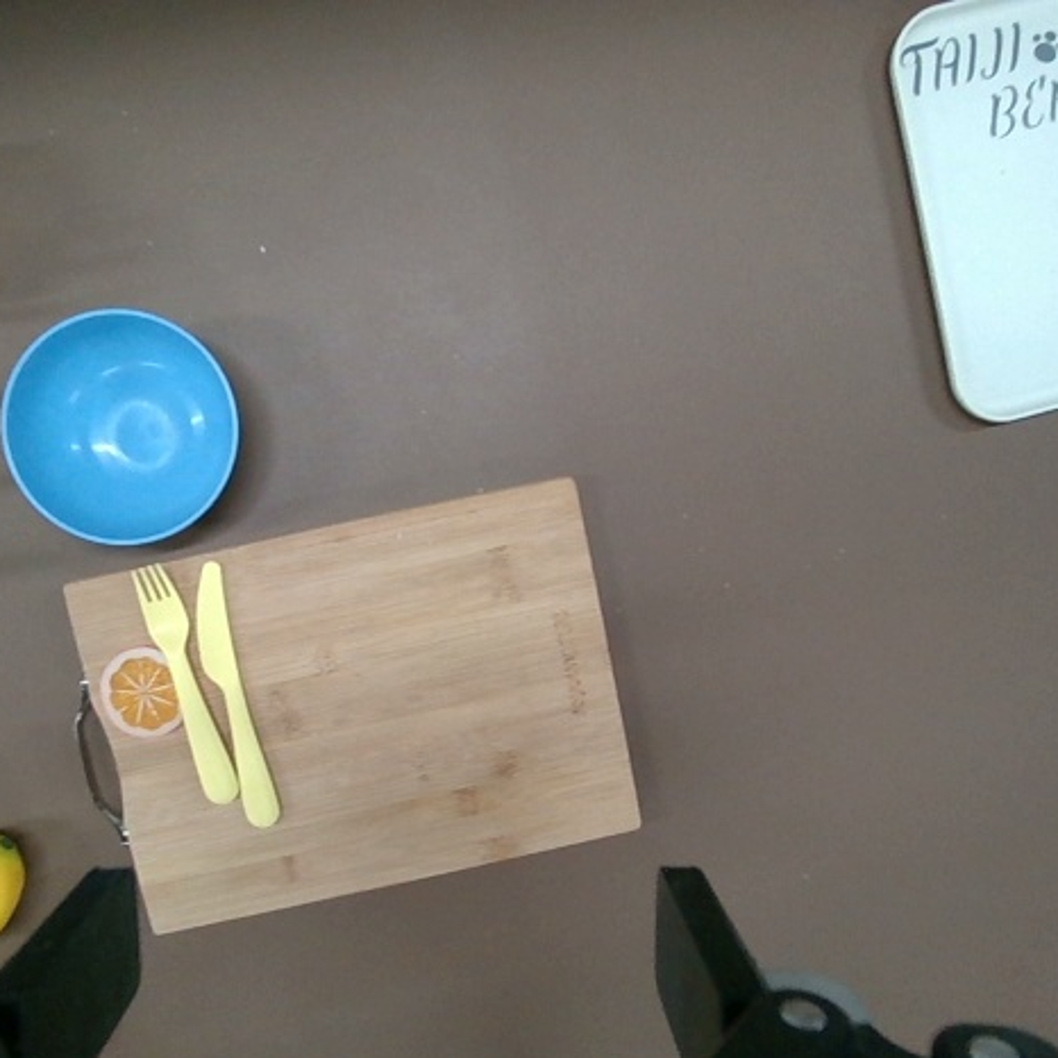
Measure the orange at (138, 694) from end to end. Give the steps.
Actual size ≈ 5.5 cm
Endpoints: (126, 653), (150, 736)
Apparent size = √((150 - 126)² + (736 - 653)²) = 86 px
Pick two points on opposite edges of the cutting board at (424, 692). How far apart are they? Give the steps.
Actual size ≈ 32.0 cm
Endpoints: (115, 757), (606, 655)
Apparent size = √((606 - 115)² + (757 - 655)²) = 501 px
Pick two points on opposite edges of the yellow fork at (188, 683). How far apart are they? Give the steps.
Actual size ≈ 15.8 cm
Endpoints: (149, 566), (228, 803)
Apparent size = √((228 - 149)² + (803 - 566)²) = 250 px
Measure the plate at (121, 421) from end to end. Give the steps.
Actual size ≈ 13.2 cm
Endpoints: (1, 426), (237, 426)
Apparent size = 237 - 1 = 236 px
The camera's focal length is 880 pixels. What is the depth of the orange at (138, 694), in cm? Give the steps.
Distance = focal length · actual size / apparent size = 880 · 5.5 / 86 = 56.3 cm
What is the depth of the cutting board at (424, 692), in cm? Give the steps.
Distance = focal length · actual size / apparent size = 880 · 32.0 / 501 = 56.2 cm
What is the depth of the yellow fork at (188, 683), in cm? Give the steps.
Distance = focal length · actual size / apparent size = 880 · 15.8 / 250 = 55.6 cm
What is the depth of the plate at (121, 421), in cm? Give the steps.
Distance = focal length · actual size / apparent size = 880 · 13.2 / 236 = 49.2 cm
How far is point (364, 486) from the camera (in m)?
0.565
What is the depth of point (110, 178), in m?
0.541
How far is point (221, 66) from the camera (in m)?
0.539
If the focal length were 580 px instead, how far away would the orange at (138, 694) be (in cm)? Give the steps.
Distance = focal length · actual size / apparent size = 580 · 5.5 / 86 = 37.1 cm
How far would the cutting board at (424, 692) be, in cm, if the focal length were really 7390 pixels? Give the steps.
Distance = focal length · actual size / apparent size = 7390 · 32.0 / 501 = 472.0 cm
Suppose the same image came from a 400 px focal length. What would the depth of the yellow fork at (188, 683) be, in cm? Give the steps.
Distance = focal length · actual size / apparent size = 400 · 15.8 / 250 = 25.3 cm
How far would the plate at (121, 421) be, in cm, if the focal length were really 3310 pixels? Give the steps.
Distance = focal length · actual size / apparent size = 3310 · 13.2 / 236 = 185.1 cm
